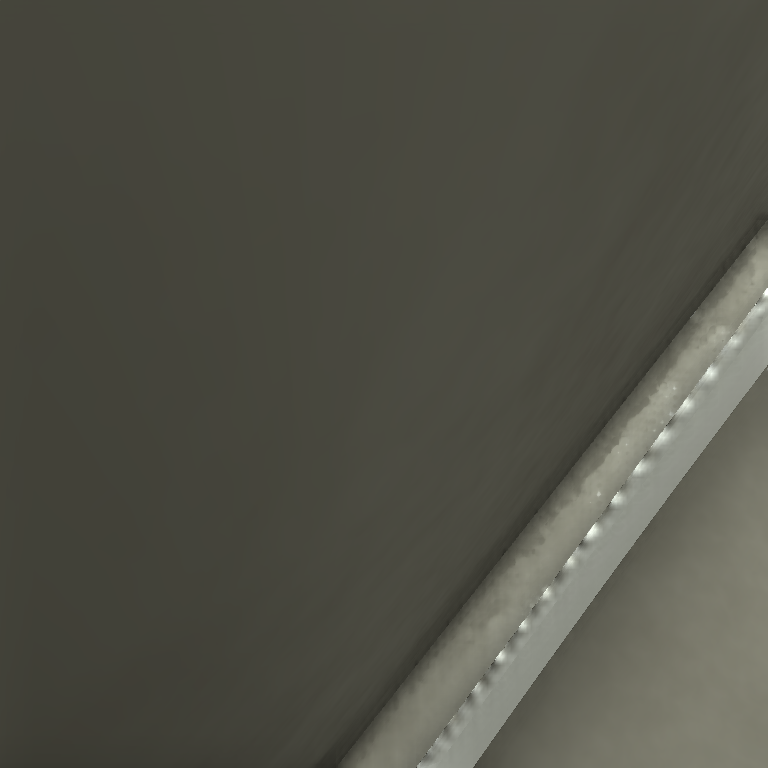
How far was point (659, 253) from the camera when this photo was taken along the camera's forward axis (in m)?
0.81

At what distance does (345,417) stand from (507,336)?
0.19 m

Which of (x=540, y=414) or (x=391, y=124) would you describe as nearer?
(x=391, y=124)

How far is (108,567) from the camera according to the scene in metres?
0.24

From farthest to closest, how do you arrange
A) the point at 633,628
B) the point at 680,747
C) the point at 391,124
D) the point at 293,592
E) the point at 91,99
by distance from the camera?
the point at 633,628, the point at 680,747, the point at 293,592, the point at 391,124, the point at 91,99

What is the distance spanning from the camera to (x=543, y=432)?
919 millimetres

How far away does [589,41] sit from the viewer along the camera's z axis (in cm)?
30.1

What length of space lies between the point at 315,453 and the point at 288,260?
0.13 meters

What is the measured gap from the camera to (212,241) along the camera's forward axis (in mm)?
183

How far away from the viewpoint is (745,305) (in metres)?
2.00

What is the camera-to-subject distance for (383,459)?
1.372ft

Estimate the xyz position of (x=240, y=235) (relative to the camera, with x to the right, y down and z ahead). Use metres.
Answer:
(-0.039, -0.041, 0.191)

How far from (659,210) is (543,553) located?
1093mm

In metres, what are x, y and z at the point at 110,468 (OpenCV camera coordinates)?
(-0.080, 0.025, 0.206)

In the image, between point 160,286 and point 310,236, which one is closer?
point 160,286

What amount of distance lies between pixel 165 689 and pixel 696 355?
6.032 feet

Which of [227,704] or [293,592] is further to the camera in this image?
[227,704]

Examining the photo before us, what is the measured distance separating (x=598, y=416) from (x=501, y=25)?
1.30 metres

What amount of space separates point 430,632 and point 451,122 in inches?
46.42

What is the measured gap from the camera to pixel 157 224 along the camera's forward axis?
0.16 m

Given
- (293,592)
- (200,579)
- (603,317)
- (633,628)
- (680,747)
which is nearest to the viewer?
(200,579)

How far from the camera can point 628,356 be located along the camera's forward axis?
1.22m

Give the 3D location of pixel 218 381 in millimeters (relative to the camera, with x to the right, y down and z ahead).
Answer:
(-53, -1, 225)
